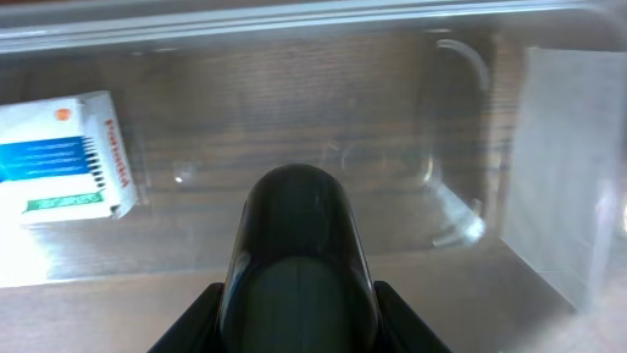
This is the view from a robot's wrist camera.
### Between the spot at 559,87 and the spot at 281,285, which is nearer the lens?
spot at 281,285

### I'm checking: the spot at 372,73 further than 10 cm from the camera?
yep

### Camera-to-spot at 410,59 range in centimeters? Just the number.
17.7

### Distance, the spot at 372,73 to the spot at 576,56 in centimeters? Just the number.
9.4

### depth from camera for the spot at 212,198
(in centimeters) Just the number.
19.5

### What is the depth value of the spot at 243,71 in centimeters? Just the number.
17.6

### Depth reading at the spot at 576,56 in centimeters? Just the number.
18.1

